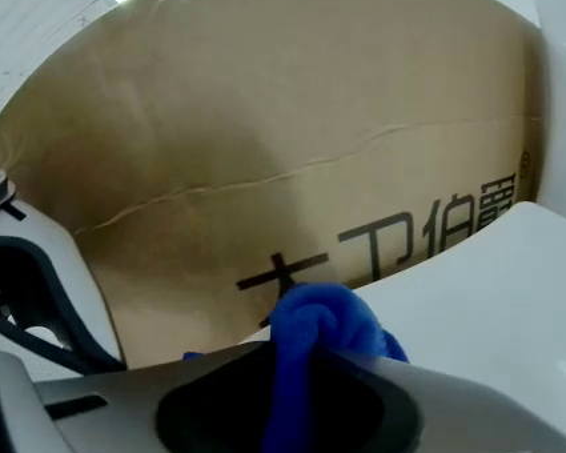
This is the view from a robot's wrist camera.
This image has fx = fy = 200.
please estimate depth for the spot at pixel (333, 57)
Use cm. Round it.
About 10 cm
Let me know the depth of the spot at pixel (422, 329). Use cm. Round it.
About 10 cm
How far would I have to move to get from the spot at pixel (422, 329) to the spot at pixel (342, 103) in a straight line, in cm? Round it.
About 16 cm
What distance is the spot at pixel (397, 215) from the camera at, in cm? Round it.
About 16 cm
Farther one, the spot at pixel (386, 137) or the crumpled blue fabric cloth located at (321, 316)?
The spot at pixel (386, 137)
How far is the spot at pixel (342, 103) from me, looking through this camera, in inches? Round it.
About 5 in
